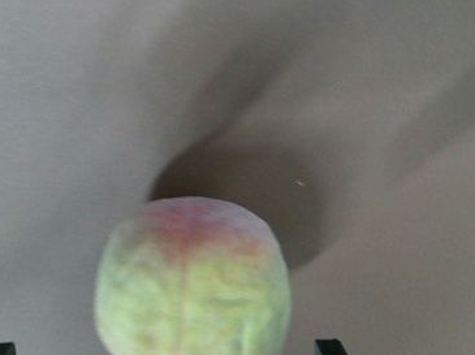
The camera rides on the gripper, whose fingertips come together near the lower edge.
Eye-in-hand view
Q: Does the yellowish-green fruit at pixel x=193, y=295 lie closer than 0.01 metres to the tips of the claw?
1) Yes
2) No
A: 2
